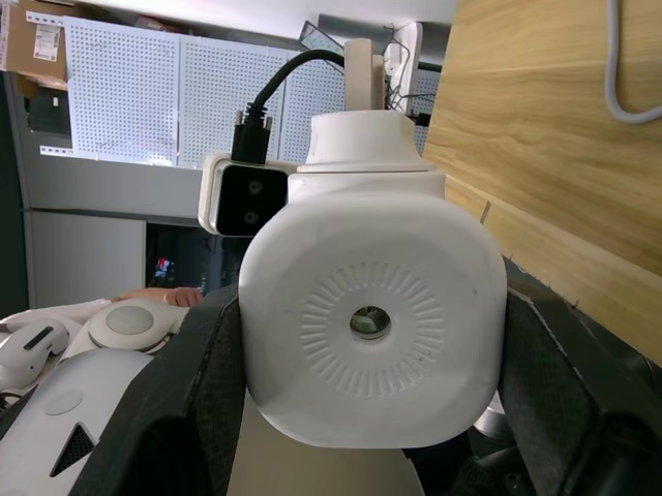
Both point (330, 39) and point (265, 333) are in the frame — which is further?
point (330, 39)

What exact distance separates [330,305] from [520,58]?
47.4 cm

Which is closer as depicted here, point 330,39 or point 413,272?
point 413,272

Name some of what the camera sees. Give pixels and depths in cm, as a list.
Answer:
- cardboard box [35, 35]: 130.8 cm

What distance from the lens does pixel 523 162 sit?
0.421 meters

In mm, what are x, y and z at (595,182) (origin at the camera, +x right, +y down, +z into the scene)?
(217, -57, 326)

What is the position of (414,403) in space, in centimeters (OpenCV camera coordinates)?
(1.8, 3.3, 8.7)

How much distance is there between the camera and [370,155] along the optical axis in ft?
0.284

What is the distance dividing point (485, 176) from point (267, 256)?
472 mm

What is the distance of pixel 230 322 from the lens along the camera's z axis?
7.9 centimetres

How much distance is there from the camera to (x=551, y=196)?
37.5 centimetres

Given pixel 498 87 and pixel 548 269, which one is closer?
pixel 548 269

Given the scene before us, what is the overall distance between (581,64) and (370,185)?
37.4 cm

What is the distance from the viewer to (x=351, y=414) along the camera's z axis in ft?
0.290

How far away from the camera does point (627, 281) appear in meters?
0.289

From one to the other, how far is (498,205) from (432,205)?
425 millimetres

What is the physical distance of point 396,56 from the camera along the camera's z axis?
3.044ft

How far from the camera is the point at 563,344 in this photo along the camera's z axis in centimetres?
6.4
